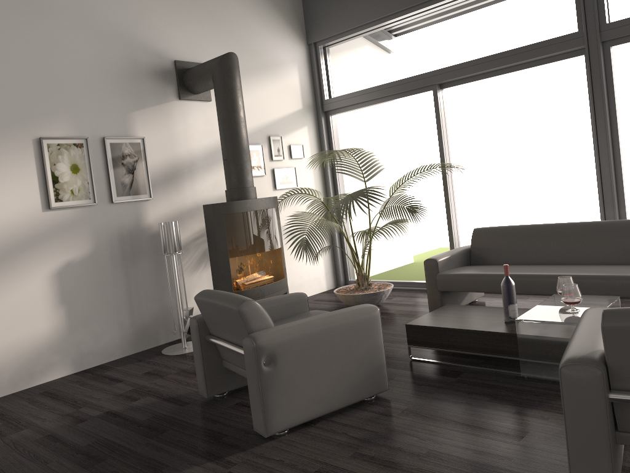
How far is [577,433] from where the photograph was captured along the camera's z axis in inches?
74.5

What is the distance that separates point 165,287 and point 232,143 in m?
1.49

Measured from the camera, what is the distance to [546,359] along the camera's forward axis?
3109 mm

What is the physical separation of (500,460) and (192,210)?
3.83 meters

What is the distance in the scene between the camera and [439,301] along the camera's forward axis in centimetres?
473

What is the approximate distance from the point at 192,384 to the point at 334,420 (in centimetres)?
130

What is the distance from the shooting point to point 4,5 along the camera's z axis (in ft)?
13.9

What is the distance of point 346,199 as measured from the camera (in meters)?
4.99

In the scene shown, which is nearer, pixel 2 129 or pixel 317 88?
pixel 2 129

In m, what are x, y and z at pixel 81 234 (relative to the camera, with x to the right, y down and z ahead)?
(-1.95, 0.16, 4.56)

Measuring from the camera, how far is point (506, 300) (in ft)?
11.4

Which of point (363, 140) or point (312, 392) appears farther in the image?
point (363, 140)

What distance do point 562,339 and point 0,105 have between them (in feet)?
13.9

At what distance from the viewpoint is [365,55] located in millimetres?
7713

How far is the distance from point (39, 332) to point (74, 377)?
1.46 ft

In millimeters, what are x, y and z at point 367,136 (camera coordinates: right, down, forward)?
(737, -1105, 7635)

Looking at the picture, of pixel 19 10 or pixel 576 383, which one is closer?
pixel 576 383

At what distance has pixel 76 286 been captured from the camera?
451 cm

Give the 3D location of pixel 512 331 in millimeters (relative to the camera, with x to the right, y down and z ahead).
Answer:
(1198, 702, 3313)

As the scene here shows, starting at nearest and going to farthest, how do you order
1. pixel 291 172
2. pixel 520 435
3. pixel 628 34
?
pixel 520 435, pixel 628 34, pixel 291 172

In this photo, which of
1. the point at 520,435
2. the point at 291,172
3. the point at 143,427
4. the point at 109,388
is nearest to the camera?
the point at 520,435

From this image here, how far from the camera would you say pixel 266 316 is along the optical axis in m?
2.92

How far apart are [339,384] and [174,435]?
3.10 ft
